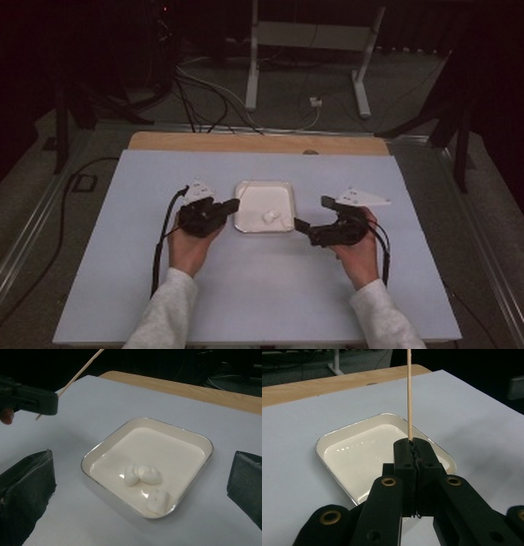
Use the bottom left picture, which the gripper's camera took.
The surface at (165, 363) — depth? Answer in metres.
It's about 1.47 metres away.
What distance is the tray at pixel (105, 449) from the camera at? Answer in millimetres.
The depth is 293 millimetres.
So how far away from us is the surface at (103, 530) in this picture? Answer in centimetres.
The surface at (103, 530) sits about 20 centimetres away.
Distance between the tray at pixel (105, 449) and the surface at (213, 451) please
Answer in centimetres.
Approximately 16 centimetres.
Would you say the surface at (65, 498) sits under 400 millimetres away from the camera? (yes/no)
yes
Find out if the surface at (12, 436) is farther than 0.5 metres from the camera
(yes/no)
no
